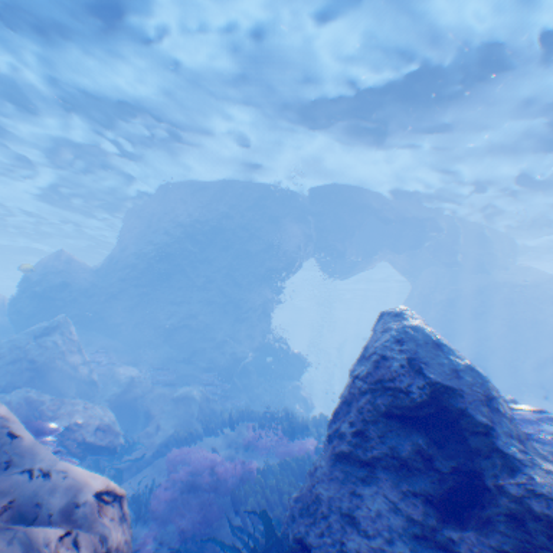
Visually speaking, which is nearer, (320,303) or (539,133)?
(539,133)

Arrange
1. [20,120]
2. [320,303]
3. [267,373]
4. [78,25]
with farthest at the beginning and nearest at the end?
1. [320,303]
2. [267,373]
3. [20,120]
4. [78,25]

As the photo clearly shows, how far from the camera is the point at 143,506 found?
40.7 ft

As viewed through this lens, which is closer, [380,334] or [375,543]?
[375,543]

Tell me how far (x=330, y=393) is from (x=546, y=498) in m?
43.9

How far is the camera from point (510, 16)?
1204cm

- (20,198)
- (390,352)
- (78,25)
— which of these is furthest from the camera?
(20,198)

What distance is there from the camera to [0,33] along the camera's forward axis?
1268 cm

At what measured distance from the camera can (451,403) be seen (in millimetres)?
5530

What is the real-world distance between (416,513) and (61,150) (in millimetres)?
20604

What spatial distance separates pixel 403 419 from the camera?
5.84 meters

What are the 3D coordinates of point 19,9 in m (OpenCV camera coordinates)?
(-6.95, -7.19, 11.75)

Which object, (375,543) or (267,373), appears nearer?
(375,543)

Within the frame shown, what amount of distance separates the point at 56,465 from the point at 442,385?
4559 mm

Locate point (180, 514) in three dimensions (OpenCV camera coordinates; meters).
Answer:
(-2.36, 5.76, 10.97)

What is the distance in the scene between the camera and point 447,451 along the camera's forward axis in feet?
18.3

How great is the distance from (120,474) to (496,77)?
16.1m

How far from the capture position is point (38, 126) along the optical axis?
17971 mm

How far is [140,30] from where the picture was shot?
1255 cm

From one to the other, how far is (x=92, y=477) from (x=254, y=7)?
448 inches

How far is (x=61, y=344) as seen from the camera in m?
15.3

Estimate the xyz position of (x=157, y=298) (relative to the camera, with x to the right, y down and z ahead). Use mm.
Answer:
(-5801, 1080, 21715)

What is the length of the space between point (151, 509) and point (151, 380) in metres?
8.14
